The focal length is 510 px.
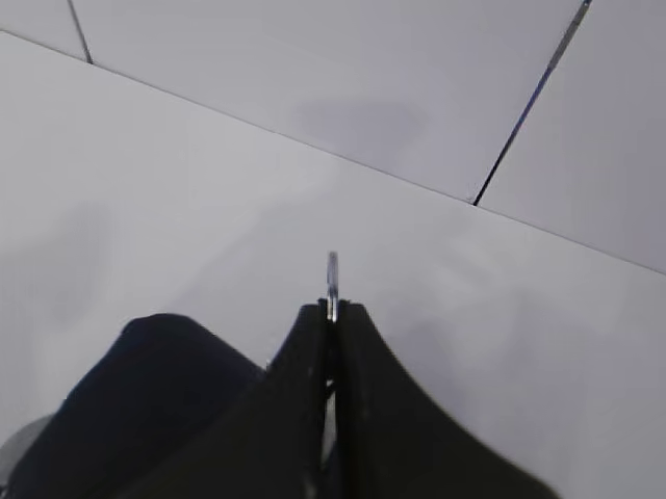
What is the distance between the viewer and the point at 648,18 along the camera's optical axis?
28.8cm

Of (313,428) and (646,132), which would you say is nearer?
(313,428)

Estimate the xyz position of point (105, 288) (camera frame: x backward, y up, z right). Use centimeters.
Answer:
(-37.5, -4.2, -16.8)

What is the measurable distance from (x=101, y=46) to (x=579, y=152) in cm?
43.0

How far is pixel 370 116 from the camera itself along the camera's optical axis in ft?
1.381

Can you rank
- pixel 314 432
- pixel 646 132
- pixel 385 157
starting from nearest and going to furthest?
pixel 314 432
pixel 646 132
pixel 385 157

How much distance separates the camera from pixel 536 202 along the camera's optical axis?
0.423 meters

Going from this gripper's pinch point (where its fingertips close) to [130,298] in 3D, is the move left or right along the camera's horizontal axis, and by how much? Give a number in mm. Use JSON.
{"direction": "left", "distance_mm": 148}

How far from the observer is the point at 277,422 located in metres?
0.073

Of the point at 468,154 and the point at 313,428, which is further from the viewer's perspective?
the point at 468,154

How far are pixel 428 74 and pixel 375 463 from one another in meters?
0.345

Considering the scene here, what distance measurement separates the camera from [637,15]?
0.948 ft

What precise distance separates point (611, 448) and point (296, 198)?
0.295m

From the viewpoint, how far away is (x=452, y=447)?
0.066 m

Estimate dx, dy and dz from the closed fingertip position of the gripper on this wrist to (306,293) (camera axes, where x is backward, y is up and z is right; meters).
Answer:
(-0.267, -0.023, -0.021)

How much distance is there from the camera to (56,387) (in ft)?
1.091

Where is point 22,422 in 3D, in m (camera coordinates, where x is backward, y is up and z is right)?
(-0.319, -0.119, -0.194)

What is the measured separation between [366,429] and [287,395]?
15 mm

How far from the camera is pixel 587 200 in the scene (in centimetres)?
40.1

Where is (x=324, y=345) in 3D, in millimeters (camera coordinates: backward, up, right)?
(-98, -22, -2)

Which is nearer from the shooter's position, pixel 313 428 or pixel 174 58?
pixel 313 428

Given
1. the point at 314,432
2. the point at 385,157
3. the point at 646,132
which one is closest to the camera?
the point at 314,432

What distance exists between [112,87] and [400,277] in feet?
1.080

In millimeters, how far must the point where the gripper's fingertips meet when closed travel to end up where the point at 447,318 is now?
282

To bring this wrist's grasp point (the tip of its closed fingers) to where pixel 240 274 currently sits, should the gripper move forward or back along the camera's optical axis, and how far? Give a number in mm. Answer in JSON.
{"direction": "forward", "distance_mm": 271}

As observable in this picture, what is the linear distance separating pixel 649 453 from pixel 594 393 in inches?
1.90

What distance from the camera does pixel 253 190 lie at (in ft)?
1.440
